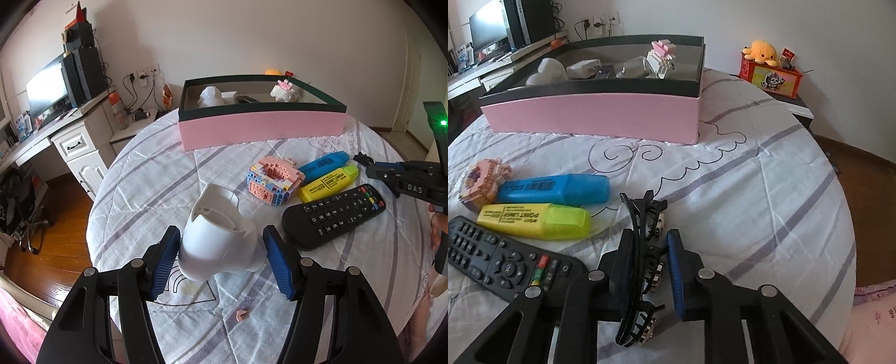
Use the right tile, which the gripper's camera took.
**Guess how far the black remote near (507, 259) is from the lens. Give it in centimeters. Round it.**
9 cm

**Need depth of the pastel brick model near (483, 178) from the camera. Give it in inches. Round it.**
5 in

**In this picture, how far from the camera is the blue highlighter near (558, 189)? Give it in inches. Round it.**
5 in

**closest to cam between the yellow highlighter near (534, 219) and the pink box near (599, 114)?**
the yellow highlighter

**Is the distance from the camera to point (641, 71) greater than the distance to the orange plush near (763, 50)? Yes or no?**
no

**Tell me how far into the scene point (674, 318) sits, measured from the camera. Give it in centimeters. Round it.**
9 cm

